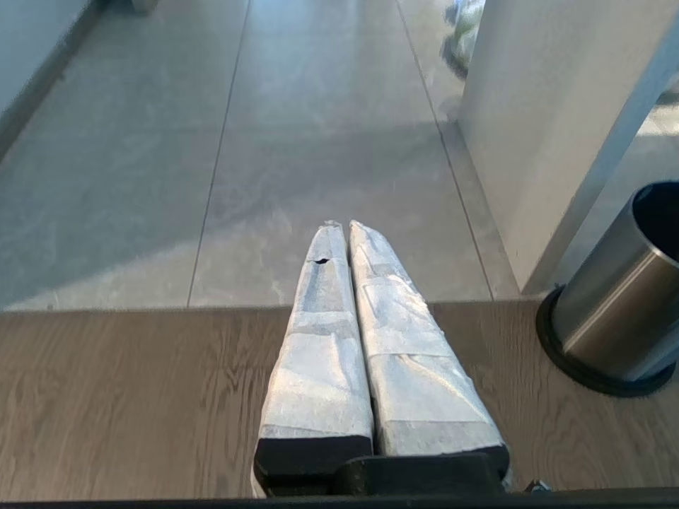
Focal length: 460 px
Find the distance between pixel x=138, y=129 and the camera.
[a] 687 millimeters
[b] 2465 millimeters
[c] 1301 millimeters
[d] 4671 millimeters
c
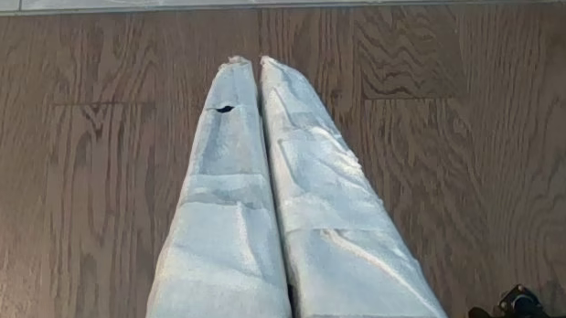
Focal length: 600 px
Find the distance between pixel x=535, y=167 and the camera.
[a] 764 millimeters
[b] 1596 millimeters
a
